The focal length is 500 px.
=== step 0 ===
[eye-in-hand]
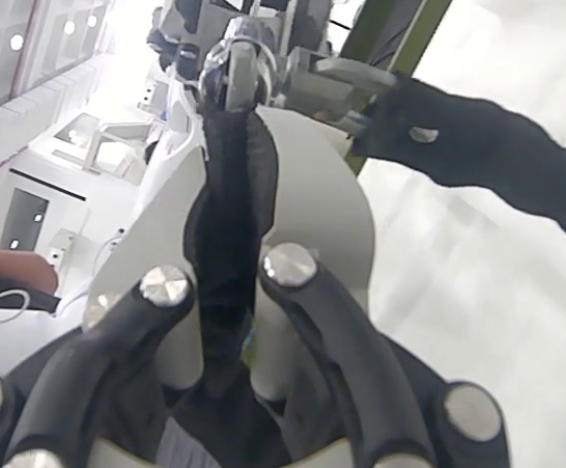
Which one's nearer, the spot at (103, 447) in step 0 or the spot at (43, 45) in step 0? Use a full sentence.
Of the spot at (103, 447) in step 0 and the spot at (43, 45) in step 0, the camera is closer to the spot at (103, 447) in step 0.

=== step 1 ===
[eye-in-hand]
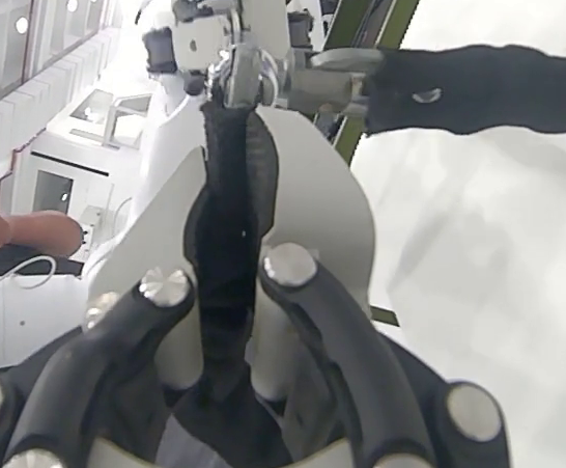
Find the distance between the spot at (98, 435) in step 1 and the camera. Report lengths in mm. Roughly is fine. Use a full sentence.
The photo places the spot at (98, 435) in step 1 at a depth of 71 mm.

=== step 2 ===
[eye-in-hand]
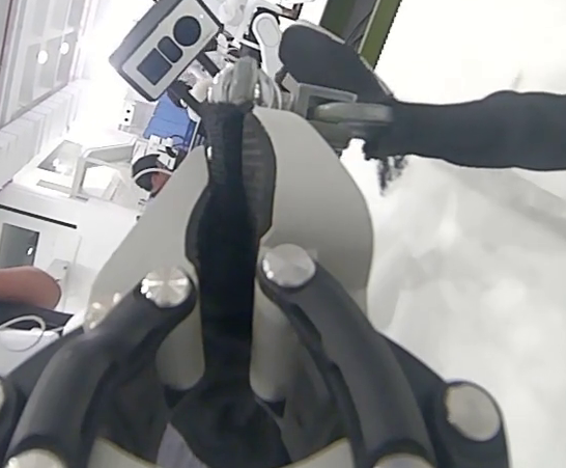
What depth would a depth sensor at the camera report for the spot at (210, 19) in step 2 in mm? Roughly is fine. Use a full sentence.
The estimated depth of the spot at (210, 19) in step 2 from the camera is 276 mm.

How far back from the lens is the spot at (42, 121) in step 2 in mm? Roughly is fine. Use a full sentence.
Measured from the camera, the spot at (42, 121) in step 2 is 5544 mm away.

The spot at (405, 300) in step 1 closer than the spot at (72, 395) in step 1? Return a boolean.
false

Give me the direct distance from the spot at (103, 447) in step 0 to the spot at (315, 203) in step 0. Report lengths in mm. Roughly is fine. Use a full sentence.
Measured point to point, the spot at (103, 447) in step 0 and the spot at (315, 203) in step 0 are 59 mm apart.

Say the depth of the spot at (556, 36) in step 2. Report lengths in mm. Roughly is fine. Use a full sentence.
Seen from the camera, the spot at (556, 36) in step 2 lies at a depth of 297 mm.

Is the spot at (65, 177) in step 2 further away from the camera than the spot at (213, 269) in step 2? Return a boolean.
true

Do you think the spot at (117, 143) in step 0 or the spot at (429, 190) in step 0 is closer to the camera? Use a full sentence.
Looking at the spot at (117, 143) in step 0 and the spot at (429, 190) in step 0, what sits nearer the lens is the spot at (429, 190) in step 0.

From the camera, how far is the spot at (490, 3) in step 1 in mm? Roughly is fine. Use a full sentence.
The spot at (490, 3) in step 1 has a depth from the camera of 374 mm.

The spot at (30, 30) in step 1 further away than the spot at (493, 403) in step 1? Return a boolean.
true

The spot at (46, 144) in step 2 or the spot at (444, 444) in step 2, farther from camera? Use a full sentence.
Given the spot at (46, 144) in step 2 and the spot at (444, 444) in step 2, the farther one from the lens is the spot at (46, 144) in step 2.

